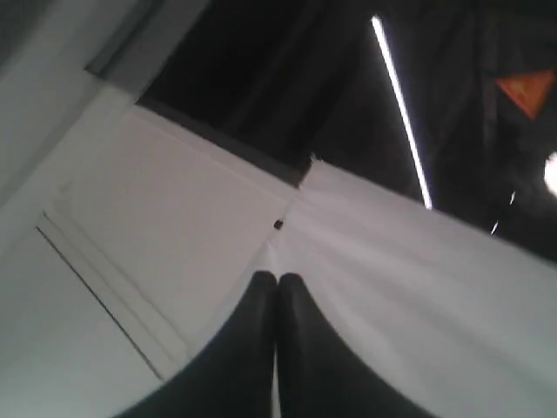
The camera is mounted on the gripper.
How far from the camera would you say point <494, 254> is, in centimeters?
around 76.4 centimeters

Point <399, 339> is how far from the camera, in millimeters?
around 734 millimeters

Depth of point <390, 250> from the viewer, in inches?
around 31.7 inches

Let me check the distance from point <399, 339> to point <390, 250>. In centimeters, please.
around 15.8 centimeters

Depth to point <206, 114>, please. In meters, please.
around 1.251 meters

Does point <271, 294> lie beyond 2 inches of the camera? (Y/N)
Y

